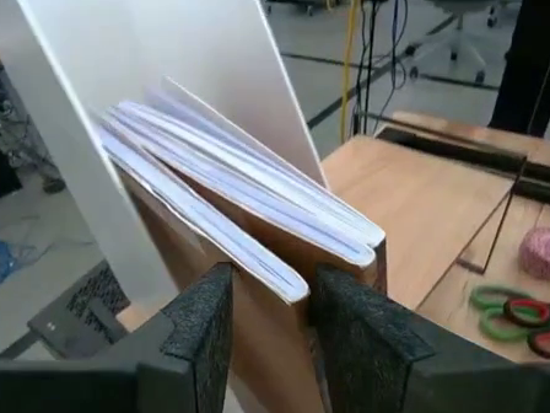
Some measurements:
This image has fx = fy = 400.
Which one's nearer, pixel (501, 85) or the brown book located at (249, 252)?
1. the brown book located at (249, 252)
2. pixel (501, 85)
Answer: 1
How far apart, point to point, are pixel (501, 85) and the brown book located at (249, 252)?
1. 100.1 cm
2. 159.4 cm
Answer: 1
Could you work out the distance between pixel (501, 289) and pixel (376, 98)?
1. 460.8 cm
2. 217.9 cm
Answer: 2
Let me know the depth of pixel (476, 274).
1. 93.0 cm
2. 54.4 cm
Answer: 2
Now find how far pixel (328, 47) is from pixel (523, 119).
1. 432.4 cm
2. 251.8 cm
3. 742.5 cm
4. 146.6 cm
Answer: 2
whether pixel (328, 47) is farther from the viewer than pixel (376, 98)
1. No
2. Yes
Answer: 2
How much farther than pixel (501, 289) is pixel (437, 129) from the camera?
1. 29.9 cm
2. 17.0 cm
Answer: 1
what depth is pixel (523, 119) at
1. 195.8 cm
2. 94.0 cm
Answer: 2
